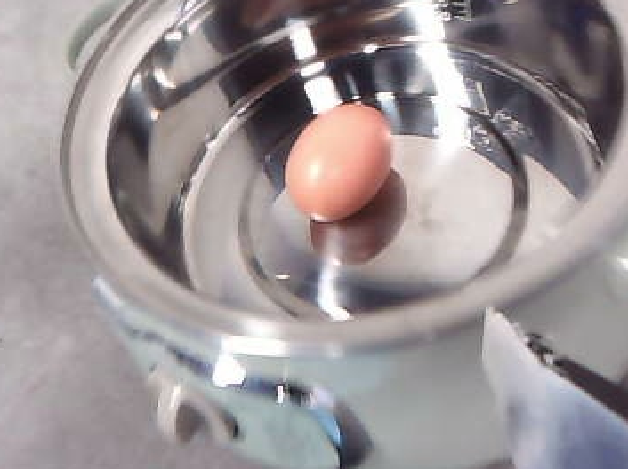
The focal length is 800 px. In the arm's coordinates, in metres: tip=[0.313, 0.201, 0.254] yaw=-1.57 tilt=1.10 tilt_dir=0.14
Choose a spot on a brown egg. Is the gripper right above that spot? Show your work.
Brown egg: pixel (338, 162)
Going straight down, the gripper lands: below the picture
Offset right in the picture ≈ 0.014 m
Offset up in the picture ≈ 0.168 m
Picture right, in the arm's axes = (cos(yaw), sin(yaw)) = (cos(-1.57), sin(-1.57)) = (0.001, -1.000)
Picture up, in the arm's axes = (-sin(yaw), cos(yaw)) = (1.000, 0.001)
Move = offset right * picture right + offset up * picture up = 0.014 * (0.001, -1.000) + 0.168 * (1.000, 0.001) = (0.168, -0.014) m
Goal = tip + move = (0.313, 0.201) + (0.168, -0.014) = (0.481, 0.187) m
Distance to move = sqrt(0.168^2 + (-0.014)^2) = 0.169 m
Lined up (within 0.02 m)? 0.169 >= 0.02, so no
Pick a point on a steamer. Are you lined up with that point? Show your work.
Steamer: pixel (383, 318)
Going straight down, the gripper lands: below the picture
Offset right in the picture ≈ 0.024 m
Offset up in the picture ≈ 0.062 m
Picture right, in the arm's axes = (cos(yaw), sin(yaw)) = (cos(-1.57), sin(-1.57)) = (0.001, -1.000)
Picture up, in the arm's axes = (-sin(yaw), cos(yaw)) = (1.000, 0.001)
Move = offset right * picture right + offset up * picture up = 0.024 * (0.001, -1.000) + 0.062 * (1.000, 0.001) = (0.062, -0.024) m
Goal = tip + move = (0.313, 0.201) + (0.062, -0.024) = (0.375, 0.177) m
Distance to move = sqrt(0.062^2 + (-0.024)^2) = 0.066 m
Lined up (within 0.02 m)? 0.066 >= 0.02, so no
